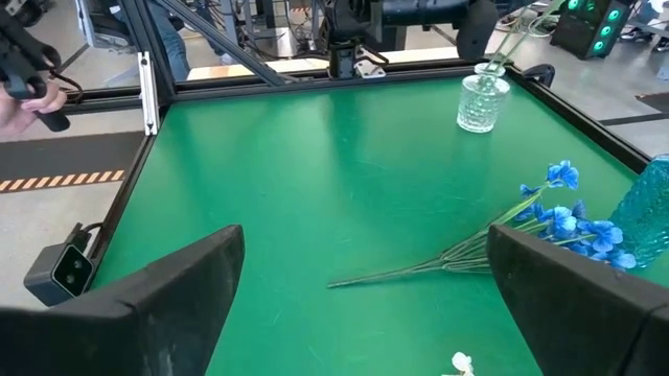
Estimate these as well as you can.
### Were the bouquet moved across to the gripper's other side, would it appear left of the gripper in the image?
yes

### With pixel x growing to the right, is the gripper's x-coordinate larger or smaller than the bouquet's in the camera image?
smaller

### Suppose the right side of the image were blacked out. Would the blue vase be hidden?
yes

